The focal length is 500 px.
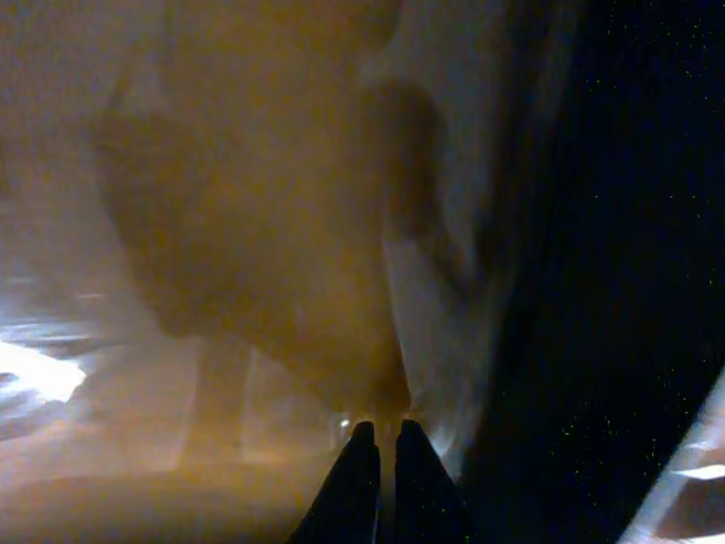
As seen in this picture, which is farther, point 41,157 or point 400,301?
point 400,301

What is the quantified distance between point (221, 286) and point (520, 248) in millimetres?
54

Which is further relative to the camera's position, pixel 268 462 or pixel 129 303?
pixel 268 462

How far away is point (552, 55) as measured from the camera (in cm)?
7.2

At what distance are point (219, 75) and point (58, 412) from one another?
0.07 metres

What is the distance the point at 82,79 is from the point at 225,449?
0.250ft

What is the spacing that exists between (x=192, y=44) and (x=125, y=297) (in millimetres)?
43

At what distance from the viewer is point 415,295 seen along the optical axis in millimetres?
93

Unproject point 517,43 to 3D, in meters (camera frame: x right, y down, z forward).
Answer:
(0.023, -0.033, 0.070)

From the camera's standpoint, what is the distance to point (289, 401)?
0.10 metres

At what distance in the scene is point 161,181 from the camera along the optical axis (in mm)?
75

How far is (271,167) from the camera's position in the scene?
0.08 meters

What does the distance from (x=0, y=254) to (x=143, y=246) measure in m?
0.02

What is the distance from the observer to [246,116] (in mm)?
71

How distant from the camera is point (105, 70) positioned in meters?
0.07

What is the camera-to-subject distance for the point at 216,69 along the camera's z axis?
0.07m

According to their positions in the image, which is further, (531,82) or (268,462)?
(268,462)

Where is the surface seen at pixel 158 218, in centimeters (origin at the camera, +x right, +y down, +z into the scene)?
(-3.1, -0.8, 7.8)

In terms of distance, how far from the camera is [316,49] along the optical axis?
0.07 metres

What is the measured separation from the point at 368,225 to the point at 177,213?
0.03 metres

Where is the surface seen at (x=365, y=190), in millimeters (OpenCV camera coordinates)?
(1, -13, 80)
